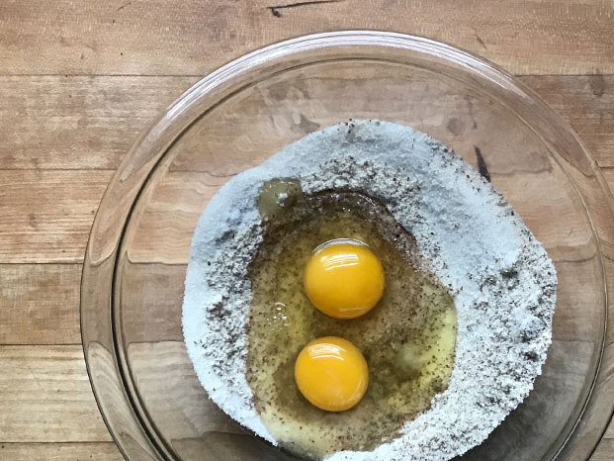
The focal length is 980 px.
depth from camera for the raw egg at pixel <344, 279>
=> roughly 457 mm
What's the grasp width for the raw egg at pixel <344, 279>?
=> roughly 38 mm
